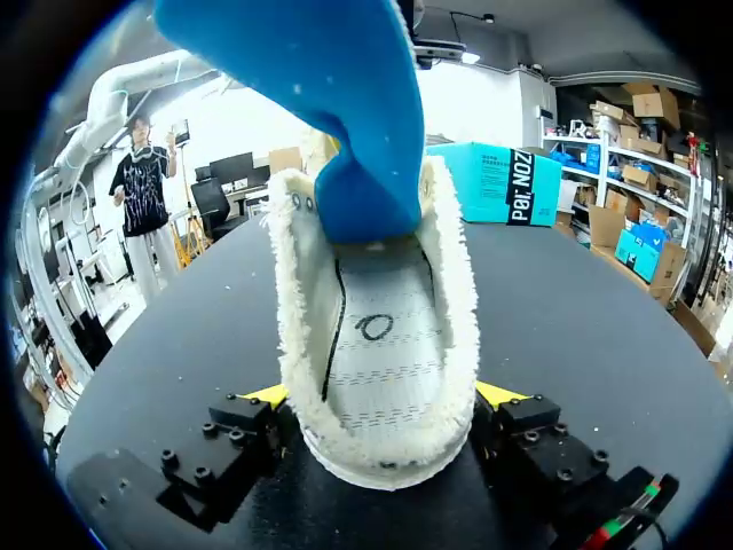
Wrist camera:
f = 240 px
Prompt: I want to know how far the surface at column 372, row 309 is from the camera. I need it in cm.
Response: 12.4 centimetres

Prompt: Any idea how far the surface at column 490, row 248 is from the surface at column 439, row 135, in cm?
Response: 315.5 centimetres

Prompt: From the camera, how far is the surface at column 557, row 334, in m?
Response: 0.145 metres

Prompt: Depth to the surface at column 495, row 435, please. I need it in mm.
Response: 64 millimetres

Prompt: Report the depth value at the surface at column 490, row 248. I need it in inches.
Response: 11.5 inches

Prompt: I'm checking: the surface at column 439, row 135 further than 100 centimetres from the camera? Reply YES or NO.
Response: YES

